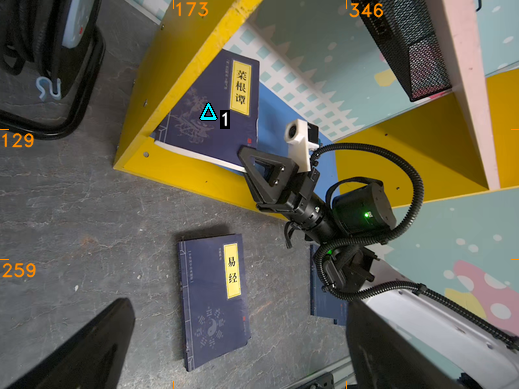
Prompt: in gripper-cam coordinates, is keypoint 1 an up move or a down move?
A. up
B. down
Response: A

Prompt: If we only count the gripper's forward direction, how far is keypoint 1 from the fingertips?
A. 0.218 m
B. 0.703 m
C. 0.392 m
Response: A

